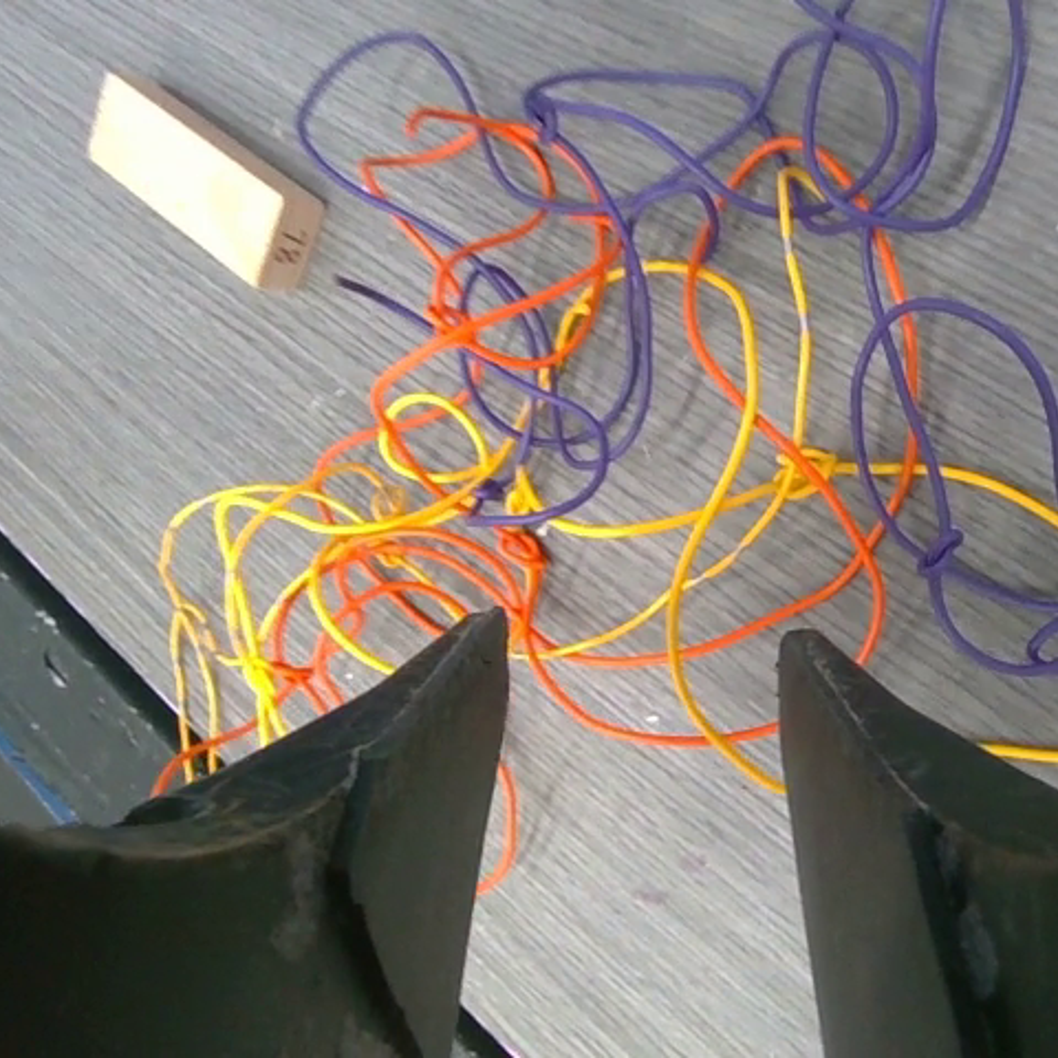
how wide the wooden block located at (214, 188) is?
A: 3 cm
B: 6 cm
C: 4 cm
A
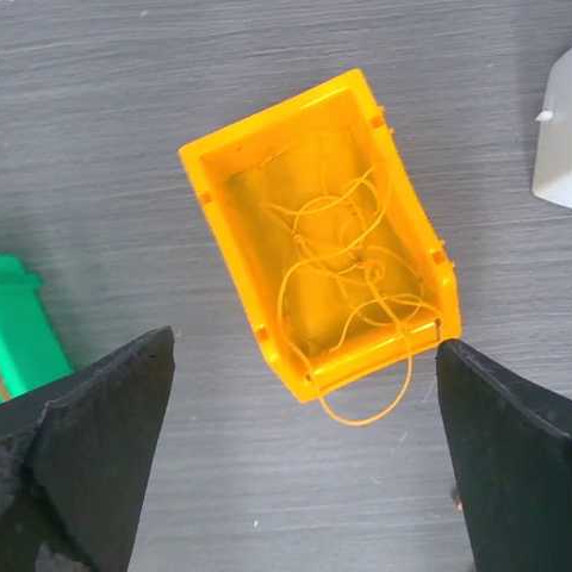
how wide the orange bin located at (340, 265) is?
A: 12 cm
B: 5 cm
C: 19 cm
D: 7 cm
A
